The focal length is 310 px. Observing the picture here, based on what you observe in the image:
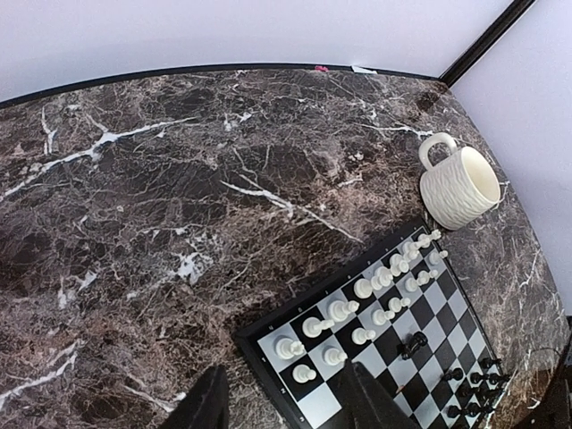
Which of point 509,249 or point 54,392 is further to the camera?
point 509,249

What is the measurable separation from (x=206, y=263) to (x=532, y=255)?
2.130ft

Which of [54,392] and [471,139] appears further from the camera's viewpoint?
[471,139]

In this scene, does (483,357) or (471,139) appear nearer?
(483,357)

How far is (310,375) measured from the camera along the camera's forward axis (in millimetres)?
220

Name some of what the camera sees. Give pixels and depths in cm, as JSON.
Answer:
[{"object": "tabletop", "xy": [179, 179], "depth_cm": 29.2}]

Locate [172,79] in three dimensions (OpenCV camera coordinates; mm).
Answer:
(-131, -169, 342)

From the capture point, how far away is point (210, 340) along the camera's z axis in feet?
0.79

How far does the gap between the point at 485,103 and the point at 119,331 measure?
87.7 cm

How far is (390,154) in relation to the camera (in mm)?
426

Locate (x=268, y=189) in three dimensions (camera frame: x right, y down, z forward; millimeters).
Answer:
(-10, -27, 324)

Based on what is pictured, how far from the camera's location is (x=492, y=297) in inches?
15.32

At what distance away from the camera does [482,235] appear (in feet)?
1.44

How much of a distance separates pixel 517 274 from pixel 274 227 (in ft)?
1.57

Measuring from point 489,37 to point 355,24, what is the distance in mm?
439

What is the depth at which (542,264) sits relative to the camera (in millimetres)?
504

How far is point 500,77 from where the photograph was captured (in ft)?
1.89

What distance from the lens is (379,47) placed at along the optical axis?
19.83 inches
